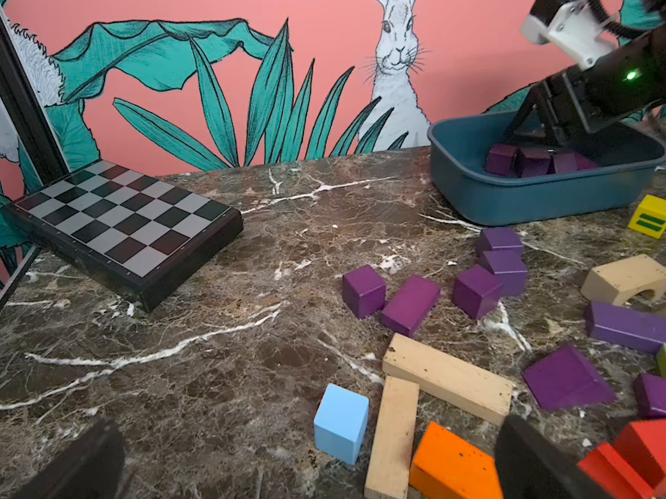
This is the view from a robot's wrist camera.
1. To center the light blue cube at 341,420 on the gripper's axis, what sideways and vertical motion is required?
2.2 cm right and 12.9 cm down
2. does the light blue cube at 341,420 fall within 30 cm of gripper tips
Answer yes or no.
Yes
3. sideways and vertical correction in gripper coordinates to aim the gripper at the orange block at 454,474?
8.4 cm right and 13.1 cm down
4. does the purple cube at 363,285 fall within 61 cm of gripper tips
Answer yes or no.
Yes
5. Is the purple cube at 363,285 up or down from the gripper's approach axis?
Down
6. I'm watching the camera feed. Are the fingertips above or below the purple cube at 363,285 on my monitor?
Below
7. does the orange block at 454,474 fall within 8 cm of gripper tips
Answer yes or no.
No
